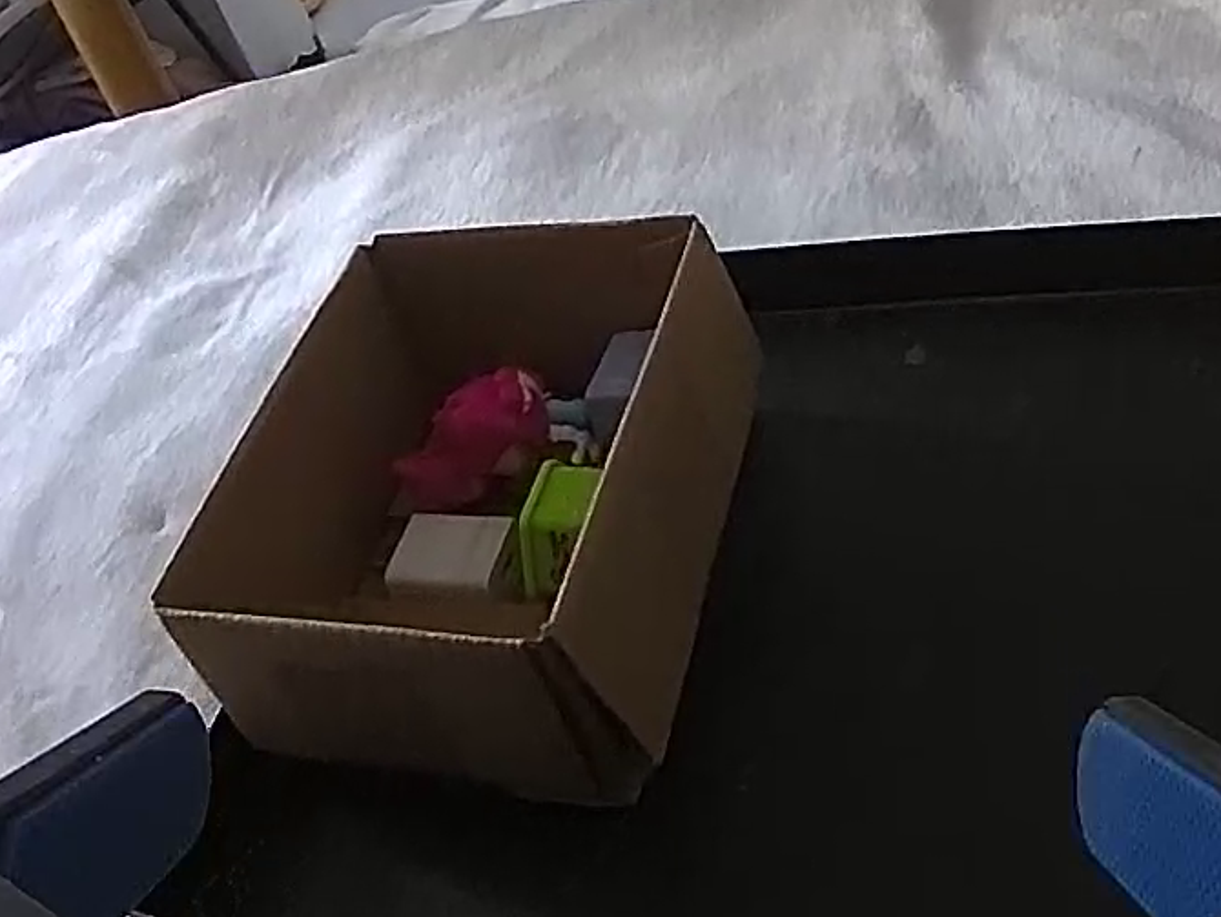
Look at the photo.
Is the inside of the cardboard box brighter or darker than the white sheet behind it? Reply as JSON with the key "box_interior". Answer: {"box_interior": "darker"}
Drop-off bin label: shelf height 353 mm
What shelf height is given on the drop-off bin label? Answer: 353 mm
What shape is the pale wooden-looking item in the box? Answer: A rectangular block
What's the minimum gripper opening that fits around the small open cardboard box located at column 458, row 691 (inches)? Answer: 6.7in
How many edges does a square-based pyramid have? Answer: Eight edges
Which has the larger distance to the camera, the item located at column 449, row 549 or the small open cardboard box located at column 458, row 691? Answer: the item located at column 449, row 549
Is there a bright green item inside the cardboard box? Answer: Yes, there is a bright green item inside the box.
